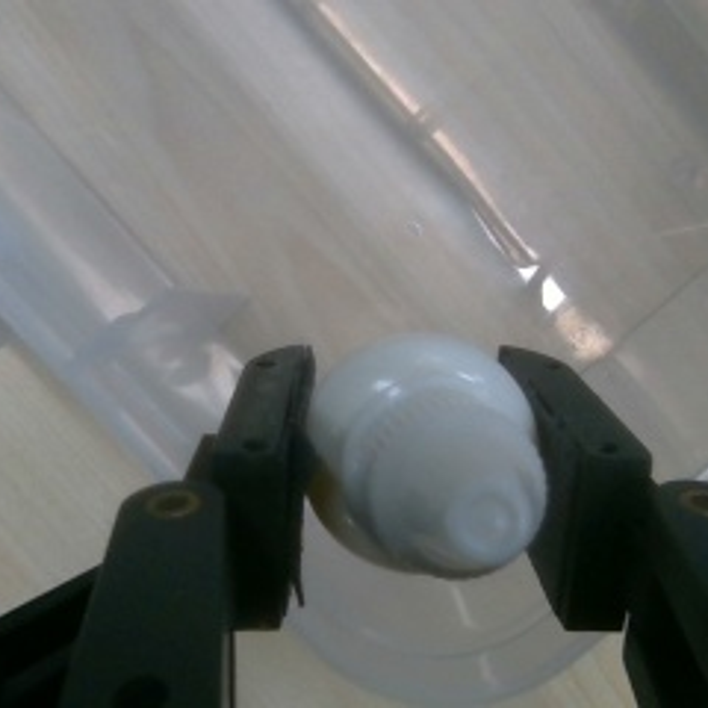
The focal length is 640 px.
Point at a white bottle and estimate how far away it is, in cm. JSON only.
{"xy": [432, 482], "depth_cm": 7.1}
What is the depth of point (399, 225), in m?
0.21
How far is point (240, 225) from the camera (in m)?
0.21
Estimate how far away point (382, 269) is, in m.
0.21
